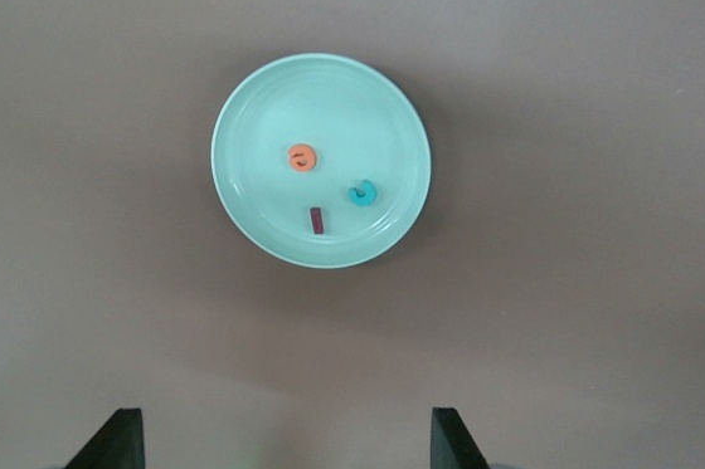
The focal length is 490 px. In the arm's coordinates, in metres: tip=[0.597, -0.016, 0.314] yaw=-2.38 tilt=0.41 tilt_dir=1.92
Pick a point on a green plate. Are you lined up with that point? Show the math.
Green plate: at (241, 116)
Going straight down, the gripper lands at: (366, 148)
Gap right in the image ≈ -0.112 m
Gap up in the image ≈ 0.028 m
Image right, in the arm's axes = (cos(yaw), sin(yaw)) = (cos(-2.38), sin(-2.38)) = (-0.724, -0.690)
Image up, in the arm's axes = (-sin(yaw), cos(yaw)) = (0.690, -0.724)
Move = gap right * image right + gap up * image up = -0.112 * (-0.724, -0.690) + 0.028 * (0.690, -0.724) = (0.100, 0.057) m
New position = tip + move = (0.597, -0.016) + (0.100, 0.057) = (0.697, 0.041) m
Distance to move = sqrt(0.100^2 + 0.057^2) = 0.115 m
Lined up (within 0.02 m)? 0.115 >= 0.02, so no
